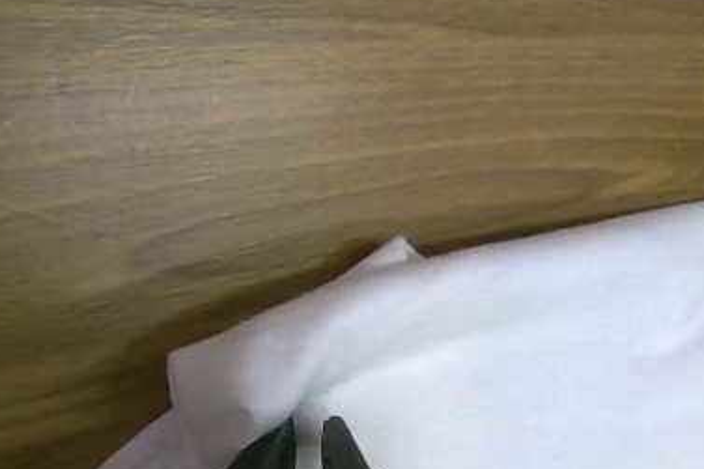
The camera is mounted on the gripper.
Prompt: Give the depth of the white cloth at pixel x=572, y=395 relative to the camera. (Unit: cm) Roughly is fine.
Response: About 21 cm

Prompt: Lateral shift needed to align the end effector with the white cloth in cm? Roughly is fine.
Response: 8 cm right

